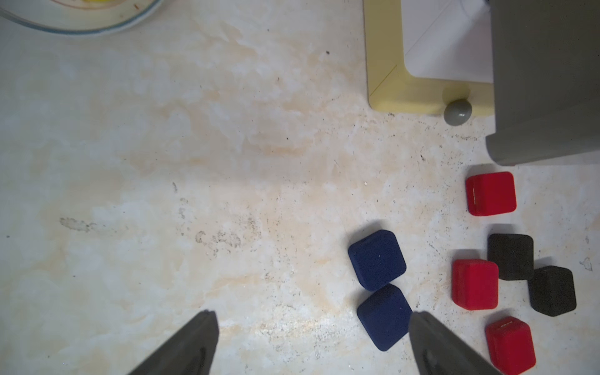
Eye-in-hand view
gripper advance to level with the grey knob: 19.8 centimeters
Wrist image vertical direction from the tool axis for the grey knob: up
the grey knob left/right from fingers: right by 17.6 centimeters
